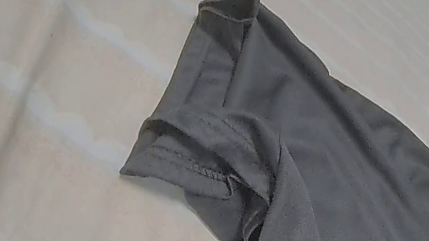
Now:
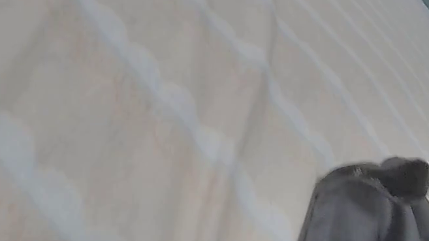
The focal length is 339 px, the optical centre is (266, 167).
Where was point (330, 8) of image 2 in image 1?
out of view
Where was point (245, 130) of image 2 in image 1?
out of view
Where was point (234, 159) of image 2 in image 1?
out of view
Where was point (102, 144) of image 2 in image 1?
out of view
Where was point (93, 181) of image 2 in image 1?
out of view
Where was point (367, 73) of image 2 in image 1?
out of view
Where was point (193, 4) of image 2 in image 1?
out of view
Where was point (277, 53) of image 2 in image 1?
out of view
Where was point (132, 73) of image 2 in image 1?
out of view
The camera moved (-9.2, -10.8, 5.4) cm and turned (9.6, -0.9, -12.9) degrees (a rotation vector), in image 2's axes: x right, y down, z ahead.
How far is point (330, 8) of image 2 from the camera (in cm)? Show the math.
In image 1: out of view, so can't triangulate
Depth ≈ 36.9 cm
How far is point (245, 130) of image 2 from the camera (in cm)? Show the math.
In image 1: out of view, so can't triangulate
Depth ≈ 18.7 cm
